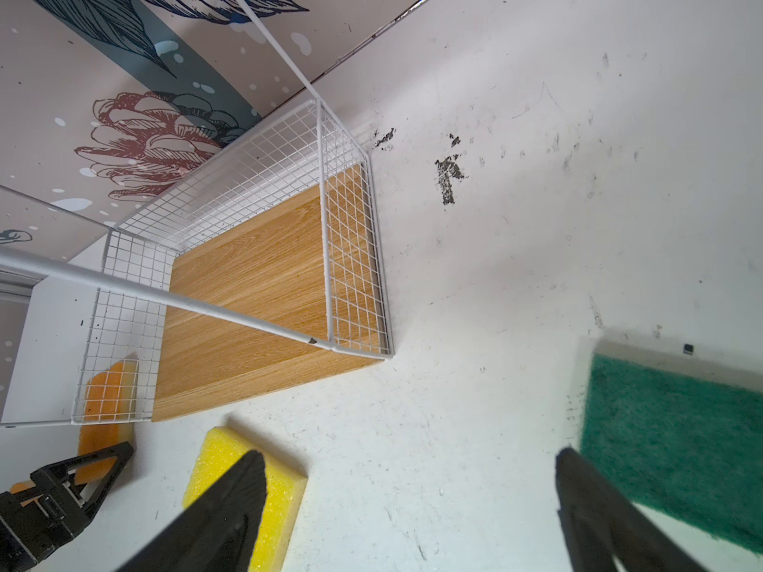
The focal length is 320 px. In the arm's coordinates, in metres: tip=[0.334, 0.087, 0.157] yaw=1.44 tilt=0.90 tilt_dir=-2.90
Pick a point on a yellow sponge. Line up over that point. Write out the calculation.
Yellow sponge: pixel (225, 445)
Where the gripper would land: (496, 430)
Gap right in the picture ≈ -0.242 m
Gap up in the picture ≈ -0.016 m
Picture right, in the arm's axes = (cos(yaw), sin(yaw)) = (cos(1.44), sin(1.44)) = (0.130, 0.991)
Picture up, in the arm's axes = (-sin(yaw), cos(yaw)) = (-0.991, 0.130)
Move = gap right × picture right + gap up × picture up = -0.242 × (0.130, 0.991) + (-0.016) × (-0.991, 0.130) = (-0.016, -0.242) m
Target = tip + move = (0.334, 0.087) + (-0.016, -0.242) = (0.318, -0.155) m
Length of the move = √((-0.016)² + (-0.242)²) = 0.243 m
Lined up before moving (within 0.02 m)? 0.243 ≥ 0.02, so no
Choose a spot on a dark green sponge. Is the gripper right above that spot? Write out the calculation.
Dark green sponge: pixel (750, 463)
Where the gripper would land: (496, 430)
Gap right in the picture ≈ 0.121 m
Gap up in the picture ≈ -0.010 m
Picture right, in the arm's axes = (cos(yaw), sin(yaw)) = (cos(1.44), sin(1.44)) = (0.130, 0.991)
Picture up, in the arm's axes = (-sin(yaw), cos(yaw)) = (-0.991, 0.130)
Move = gap right × picture right + gap up × picture up = 0.121 × (0.130, 0.991) + (-0.010) × (-0.991, 0.130) = (0.026, 0.119) m
Target = tip + move = (0.334, 0.087) + (0.026, 0.119) = (0.360, 0.206) m
Length of the move = √(0.026² + 0.119²) = 0.122 m
Lined up (within 0.02 m)? 0.122 ≥ 0.02, so no
